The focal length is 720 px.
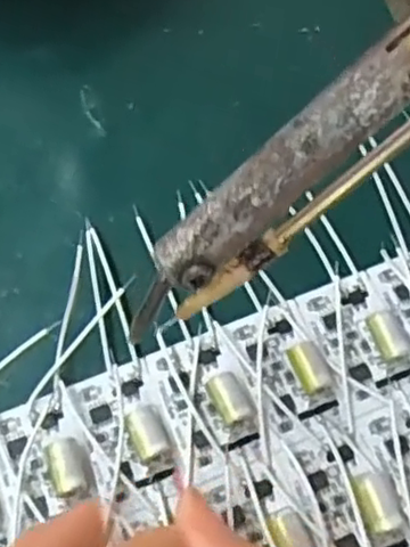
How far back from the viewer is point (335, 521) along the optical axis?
0.188 metres

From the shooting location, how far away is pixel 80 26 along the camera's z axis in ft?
0.815

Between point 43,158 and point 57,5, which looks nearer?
point 43,158

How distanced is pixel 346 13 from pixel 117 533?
0.178 m

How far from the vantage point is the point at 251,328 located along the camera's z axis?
0.204 m

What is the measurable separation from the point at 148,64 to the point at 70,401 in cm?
11.7

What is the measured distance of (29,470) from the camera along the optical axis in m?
0.189

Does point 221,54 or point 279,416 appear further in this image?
point 221,54

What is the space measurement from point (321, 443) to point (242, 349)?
0.102 ft

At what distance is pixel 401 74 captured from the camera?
0.134m

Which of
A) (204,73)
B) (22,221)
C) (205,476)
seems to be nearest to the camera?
(205,476)

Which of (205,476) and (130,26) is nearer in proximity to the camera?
(205,476)

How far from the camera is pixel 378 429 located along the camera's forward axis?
0.644ft

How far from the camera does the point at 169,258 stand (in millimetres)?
152

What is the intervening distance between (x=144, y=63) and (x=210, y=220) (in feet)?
0.377

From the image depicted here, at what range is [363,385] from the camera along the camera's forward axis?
199 millimetres

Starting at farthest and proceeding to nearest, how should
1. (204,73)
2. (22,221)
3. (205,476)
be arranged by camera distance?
1. (204,73)
2. (22,221)
3. (205,476)

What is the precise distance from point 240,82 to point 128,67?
1.55 inches

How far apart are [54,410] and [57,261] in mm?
44

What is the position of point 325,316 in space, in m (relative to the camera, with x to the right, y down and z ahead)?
(0.033, 0.011, 0.206)

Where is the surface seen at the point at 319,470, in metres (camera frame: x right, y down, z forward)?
(0.028, 0.049, 0.192)

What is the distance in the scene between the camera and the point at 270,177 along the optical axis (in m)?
0.143

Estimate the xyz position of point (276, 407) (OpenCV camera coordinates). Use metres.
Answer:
(0.018, 0.034, 0.196)
